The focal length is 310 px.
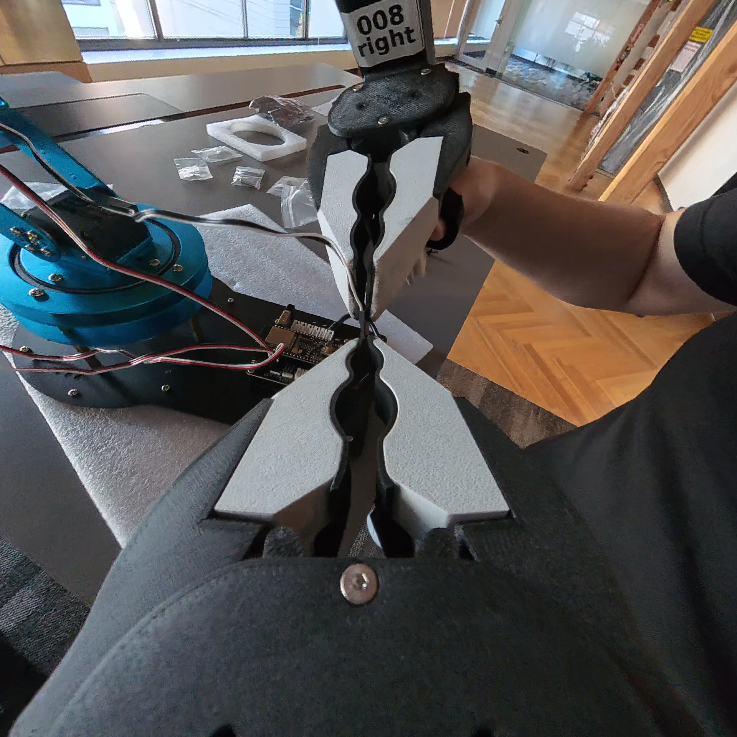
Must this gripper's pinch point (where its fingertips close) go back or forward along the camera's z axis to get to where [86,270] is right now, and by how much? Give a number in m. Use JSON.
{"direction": "forward", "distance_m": 0.036}

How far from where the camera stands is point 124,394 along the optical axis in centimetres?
22.0

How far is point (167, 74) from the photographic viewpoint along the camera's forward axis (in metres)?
2.96

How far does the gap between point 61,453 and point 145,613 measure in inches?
8.63

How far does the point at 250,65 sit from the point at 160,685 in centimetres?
531.6

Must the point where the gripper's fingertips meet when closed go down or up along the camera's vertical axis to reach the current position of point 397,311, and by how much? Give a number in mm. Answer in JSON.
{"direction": "up", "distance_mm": 50}

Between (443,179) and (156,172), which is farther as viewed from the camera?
(156,172)

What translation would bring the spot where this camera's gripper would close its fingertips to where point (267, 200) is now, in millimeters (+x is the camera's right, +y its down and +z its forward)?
(-141, -221, 280)

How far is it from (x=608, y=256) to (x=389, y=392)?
1.004 feet

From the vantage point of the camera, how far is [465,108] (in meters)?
0.16

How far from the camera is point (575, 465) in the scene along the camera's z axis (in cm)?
23.5

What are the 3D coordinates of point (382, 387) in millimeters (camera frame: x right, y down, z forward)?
(5, 6, 102)

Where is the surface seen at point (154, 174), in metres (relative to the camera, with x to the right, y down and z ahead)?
(-0.285, -0.259, 0.412)

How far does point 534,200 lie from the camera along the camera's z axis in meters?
0.26

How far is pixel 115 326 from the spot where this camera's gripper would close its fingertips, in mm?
160

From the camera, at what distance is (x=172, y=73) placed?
3.00 metres

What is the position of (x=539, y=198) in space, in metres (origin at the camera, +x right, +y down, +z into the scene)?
(0.146, -0.145, 0.264)

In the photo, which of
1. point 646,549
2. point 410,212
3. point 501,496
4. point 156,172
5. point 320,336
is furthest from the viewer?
point 156,172

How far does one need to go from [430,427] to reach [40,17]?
11.488 ft

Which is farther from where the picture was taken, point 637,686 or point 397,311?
point 397,311

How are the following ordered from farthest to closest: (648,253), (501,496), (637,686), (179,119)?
1. (179,119)
2. (648,253)
3. (501,496)
4. (637,686)

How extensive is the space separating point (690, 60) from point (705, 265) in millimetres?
6576

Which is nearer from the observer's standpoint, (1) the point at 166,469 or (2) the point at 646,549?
(2) the point at 646,549

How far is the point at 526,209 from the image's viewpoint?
0.870 ft

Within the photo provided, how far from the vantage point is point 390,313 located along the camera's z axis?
336mm

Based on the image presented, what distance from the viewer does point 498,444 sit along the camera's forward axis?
80 mm

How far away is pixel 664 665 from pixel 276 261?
0.41m
